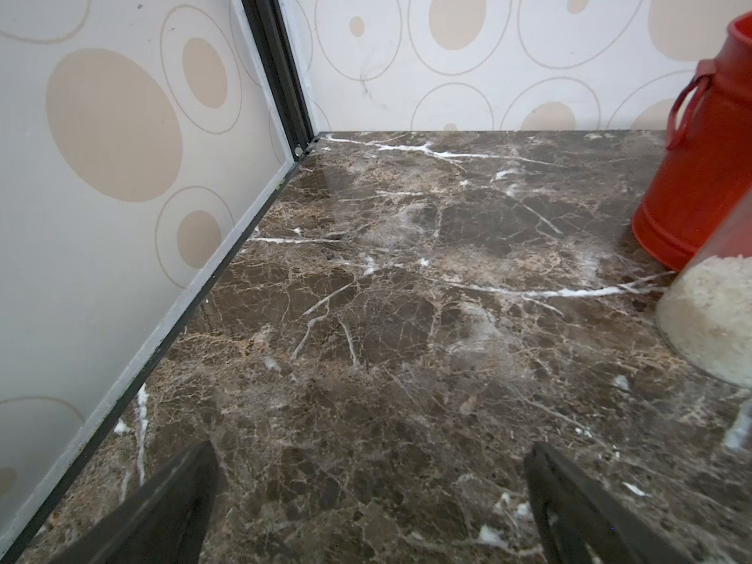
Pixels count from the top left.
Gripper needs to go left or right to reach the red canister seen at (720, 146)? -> right
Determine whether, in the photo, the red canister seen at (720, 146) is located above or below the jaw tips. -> above
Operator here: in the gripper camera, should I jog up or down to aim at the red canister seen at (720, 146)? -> up
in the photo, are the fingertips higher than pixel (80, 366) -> no
